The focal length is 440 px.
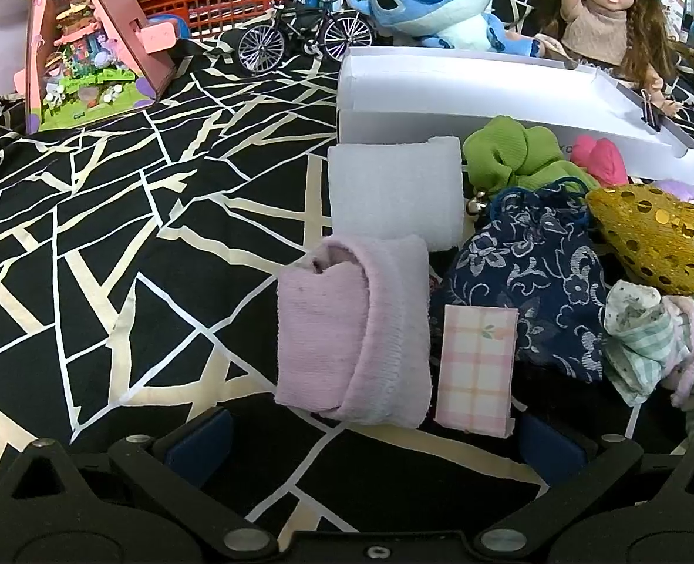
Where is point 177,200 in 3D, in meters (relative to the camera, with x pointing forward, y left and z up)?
(0.259, 0.107, 0.052)

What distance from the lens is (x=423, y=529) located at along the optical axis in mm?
119

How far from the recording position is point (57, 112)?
0.410 m

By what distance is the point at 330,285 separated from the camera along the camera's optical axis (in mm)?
129

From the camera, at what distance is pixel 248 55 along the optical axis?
0.468 m

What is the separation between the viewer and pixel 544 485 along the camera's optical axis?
125mm

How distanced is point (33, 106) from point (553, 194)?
54.1 cm

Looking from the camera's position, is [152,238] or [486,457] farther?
[152,238]

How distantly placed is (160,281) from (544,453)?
0.183m

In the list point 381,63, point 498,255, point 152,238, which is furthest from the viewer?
point 381,63

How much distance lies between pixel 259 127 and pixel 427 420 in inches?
10.80

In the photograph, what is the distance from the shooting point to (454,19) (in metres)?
0.413

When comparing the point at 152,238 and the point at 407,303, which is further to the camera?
the point at 152,238

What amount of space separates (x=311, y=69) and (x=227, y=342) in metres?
0.414

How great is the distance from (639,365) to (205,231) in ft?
0.708

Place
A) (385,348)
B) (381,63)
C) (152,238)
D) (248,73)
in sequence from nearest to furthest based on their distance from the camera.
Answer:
(385,348) → (152,238) → (381,63) → (248,73)

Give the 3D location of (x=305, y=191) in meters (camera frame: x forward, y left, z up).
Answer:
(0.260, 0.026, 0.054)

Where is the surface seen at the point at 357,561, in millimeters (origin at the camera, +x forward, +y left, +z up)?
(53, -1, -39)

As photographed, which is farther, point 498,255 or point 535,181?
point 535,181

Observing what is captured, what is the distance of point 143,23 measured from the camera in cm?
42.9

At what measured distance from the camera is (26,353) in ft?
0.571

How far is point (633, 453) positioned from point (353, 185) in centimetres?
13.8

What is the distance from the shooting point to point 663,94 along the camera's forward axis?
458mm
